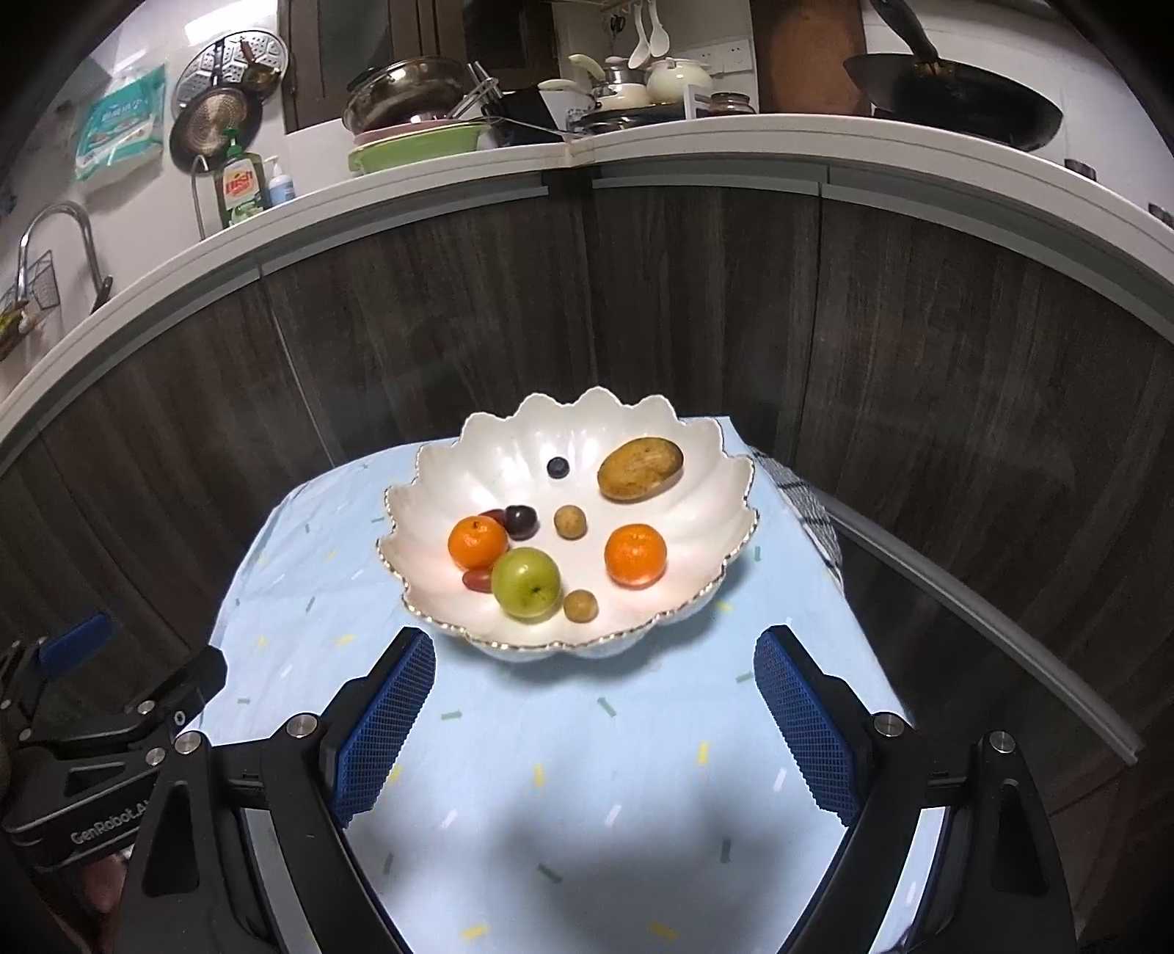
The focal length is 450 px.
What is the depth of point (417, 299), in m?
0.509
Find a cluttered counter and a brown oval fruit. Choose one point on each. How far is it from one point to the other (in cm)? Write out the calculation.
Cluttered counter: pixel (661, 158), depth ≈ 39.5 cm
Brown oval fruit: pixel (640, 468), depth ≈ 37.8 cm
Offset across the image ≈ 36.0 cm
Depth offset = 39.5 - 37.8 = 1.7 cm
Total distance = sqrt(offset across the image^2 + depth offset^2) = sqrt(36.0^2 + 1.7^2) = 36.0 cm
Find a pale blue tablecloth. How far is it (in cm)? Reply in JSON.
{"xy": [588, 771], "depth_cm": 23.1}
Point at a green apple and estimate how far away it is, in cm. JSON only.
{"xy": [525, 585], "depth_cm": 29.3}
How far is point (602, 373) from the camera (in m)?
0.733
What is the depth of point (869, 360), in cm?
33.9
